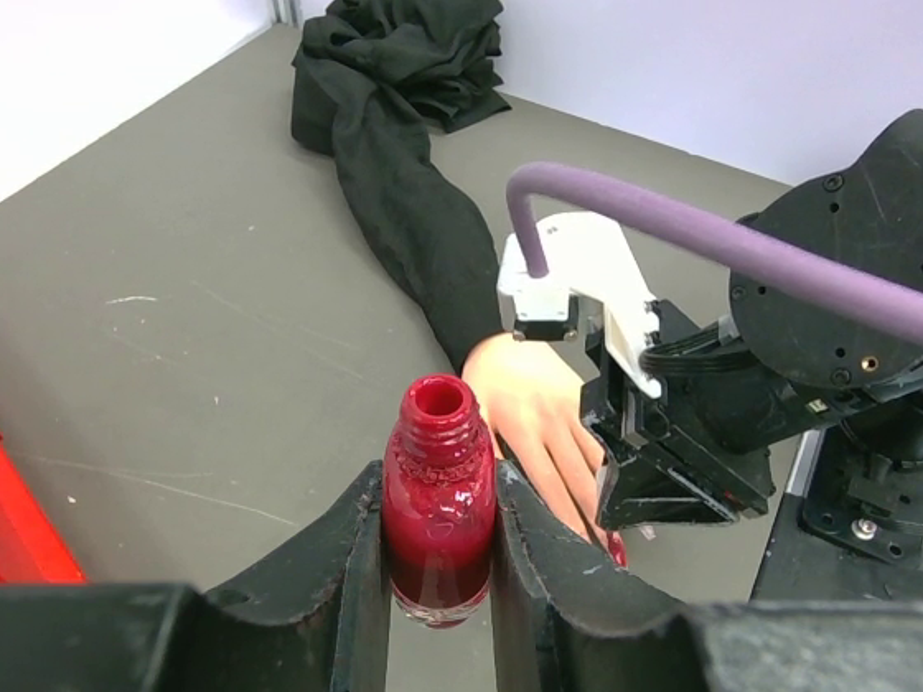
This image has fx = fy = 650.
[request] For my lab report, what is the width of the red bottle, in cm?
[reply] 2 centimeters
[request] How far back from the lens is the red bottle, in cm?
[reply] 10 centimeters
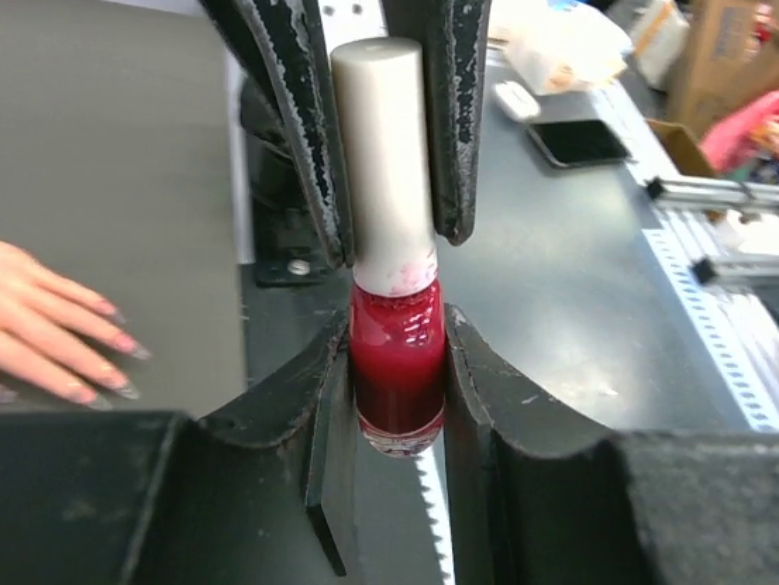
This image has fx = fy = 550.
[request] How far back from the lens is the white cap, in cm?
[reply] 8 centimeters
